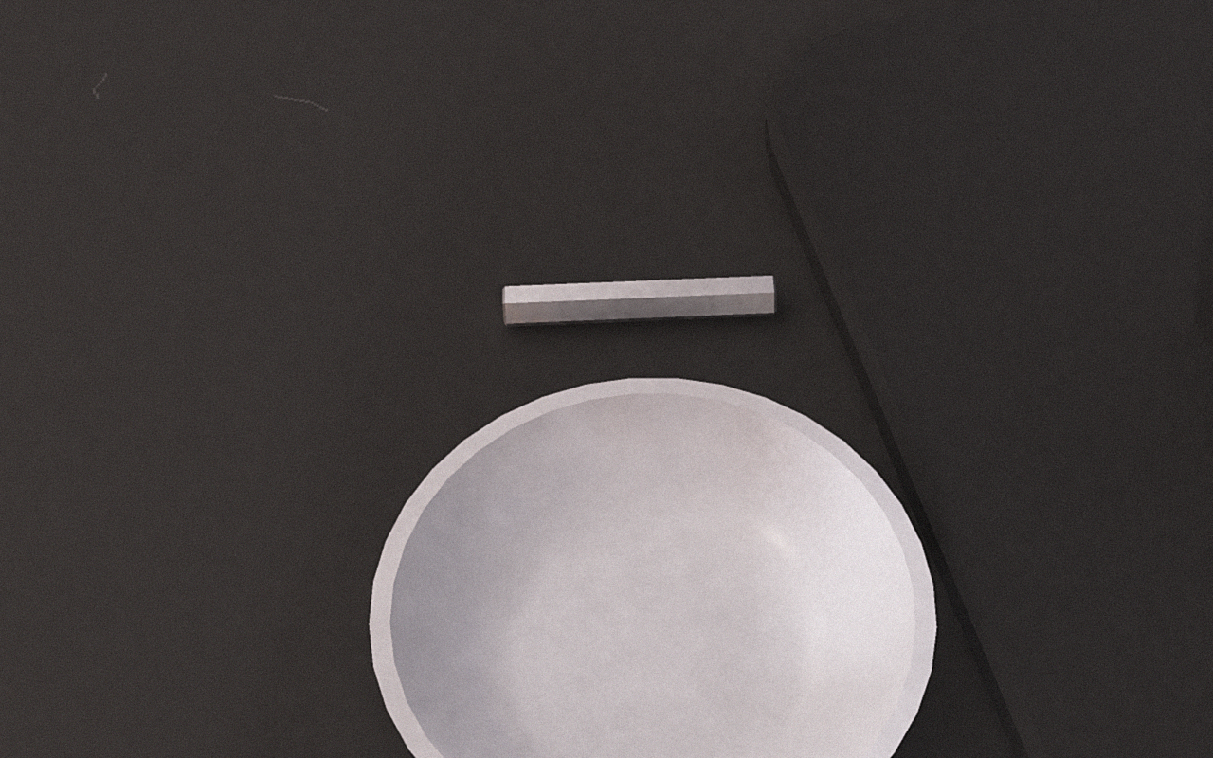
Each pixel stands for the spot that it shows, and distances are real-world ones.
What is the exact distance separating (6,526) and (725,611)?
0.12 metres

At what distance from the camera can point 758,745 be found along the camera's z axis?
31.4 centimetres

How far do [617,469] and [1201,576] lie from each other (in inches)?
3.56

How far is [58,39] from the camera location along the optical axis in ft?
1.35

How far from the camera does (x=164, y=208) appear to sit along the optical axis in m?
0.39

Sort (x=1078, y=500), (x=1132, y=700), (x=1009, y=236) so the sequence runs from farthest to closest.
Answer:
(x=1009, y=236), (x=1078, y=500), (x=1132, y=700)

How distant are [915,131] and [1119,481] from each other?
3.11 inches

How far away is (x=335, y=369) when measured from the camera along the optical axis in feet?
1.19

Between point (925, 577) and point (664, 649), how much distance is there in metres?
0.04

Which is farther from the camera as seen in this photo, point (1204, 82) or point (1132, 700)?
point (1204, 82)

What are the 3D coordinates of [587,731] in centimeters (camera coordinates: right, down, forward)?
(-0.3, 5.2, 31.6)

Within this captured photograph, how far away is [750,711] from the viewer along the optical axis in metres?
0.32

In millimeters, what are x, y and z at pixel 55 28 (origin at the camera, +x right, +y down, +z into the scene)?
(-106, -68, 413)

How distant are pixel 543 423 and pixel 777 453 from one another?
0.04m

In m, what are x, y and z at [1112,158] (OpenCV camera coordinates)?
(0.088, -0.038, 0.373)

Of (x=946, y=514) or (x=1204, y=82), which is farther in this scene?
(x=1204, y=82)

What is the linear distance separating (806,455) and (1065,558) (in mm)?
42

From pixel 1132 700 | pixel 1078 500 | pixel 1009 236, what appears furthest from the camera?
pixel 1009 236

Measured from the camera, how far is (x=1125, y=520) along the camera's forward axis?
329 millimetres

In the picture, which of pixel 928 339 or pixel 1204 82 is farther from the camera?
pixel 1204 82

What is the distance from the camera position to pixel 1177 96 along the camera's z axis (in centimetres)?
38.2

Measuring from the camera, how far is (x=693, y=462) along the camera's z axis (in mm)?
337

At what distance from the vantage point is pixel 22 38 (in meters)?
0.41
